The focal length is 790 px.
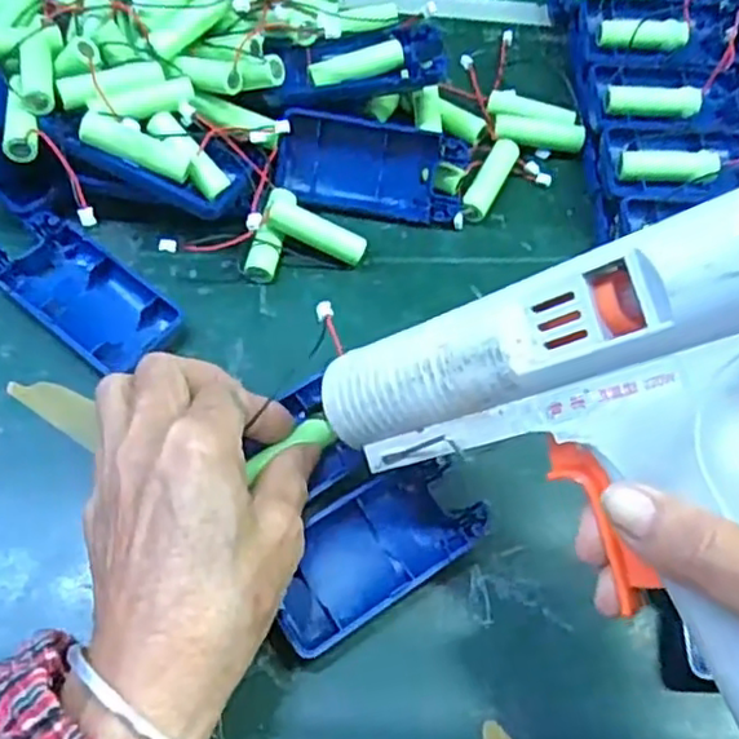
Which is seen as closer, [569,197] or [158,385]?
[158,385]

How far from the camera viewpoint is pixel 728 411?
21.6 cm

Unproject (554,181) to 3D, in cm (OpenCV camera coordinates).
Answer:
(10.0, -10.2, 42.5)

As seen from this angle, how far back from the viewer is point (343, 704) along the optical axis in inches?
11.71

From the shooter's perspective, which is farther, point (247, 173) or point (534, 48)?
point (534, 48)

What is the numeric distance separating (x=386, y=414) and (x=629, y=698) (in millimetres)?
146

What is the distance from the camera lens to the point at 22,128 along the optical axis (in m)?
0.35

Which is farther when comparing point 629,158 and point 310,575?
point 629,158

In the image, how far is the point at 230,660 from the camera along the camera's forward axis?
0.24m

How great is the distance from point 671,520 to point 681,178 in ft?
0.77

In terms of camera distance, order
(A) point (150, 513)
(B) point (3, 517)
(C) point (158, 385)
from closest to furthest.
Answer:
(A) point (150, 513) < (C) point (158, 385) < (B) point (3, 517)

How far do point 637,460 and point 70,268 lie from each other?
0.27 meters

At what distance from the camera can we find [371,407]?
0.29 meters

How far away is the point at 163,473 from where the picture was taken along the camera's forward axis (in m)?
0.25

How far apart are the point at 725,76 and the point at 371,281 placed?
0.758 ft

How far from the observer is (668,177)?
0.39 meters

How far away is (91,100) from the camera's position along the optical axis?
358mm

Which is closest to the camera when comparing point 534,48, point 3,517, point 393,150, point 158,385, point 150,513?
point 150,513

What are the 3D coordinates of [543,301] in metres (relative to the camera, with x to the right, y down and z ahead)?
(0.054, -0.021, 0.244)

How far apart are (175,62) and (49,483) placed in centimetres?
20.5

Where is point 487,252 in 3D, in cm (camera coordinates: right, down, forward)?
(6.0, -6.0, 40.1)

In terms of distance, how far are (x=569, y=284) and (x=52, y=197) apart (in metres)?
0.26

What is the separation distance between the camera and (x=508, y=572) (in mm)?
326
